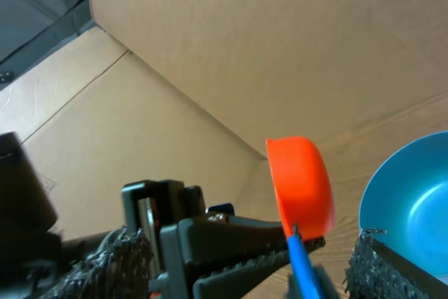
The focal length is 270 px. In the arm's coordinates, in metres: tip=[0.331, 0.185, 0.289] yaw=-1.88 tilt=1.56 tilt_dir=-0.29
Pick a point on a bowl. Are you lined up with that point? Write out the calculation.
Bowl: at (441, 198)
Going straight down, the gripper lands: below the picture
Gap right in the picture ≈ 0.050 m
Gap up in the picture ≈ 0.201 m
Picture right, in the arm's axes = (cos(yaw), sin(yaw)) = (cos(-1.88), sin(-1.88)) = (-0.304, -0.953)
Picture up, in the arm's axes = (-sin(yaw), cos(yaw)) = (0.953, -0.304)
Move = gap right × picture right + gap up × picture up = 0.050 × (-0.304, -0.953) + 0.201 × (0.953, -0.304) = (0.176, -0.109) m
New position = tip + move = (0.331, 0.185) + (0.176, -0.109) = (0.507, 0.076) m
Distance to move = √(0.176² + (-0.109)²) = 0.207 m
Lined up (within 0.02 m)? 0.207 ≥ 0.02, so no
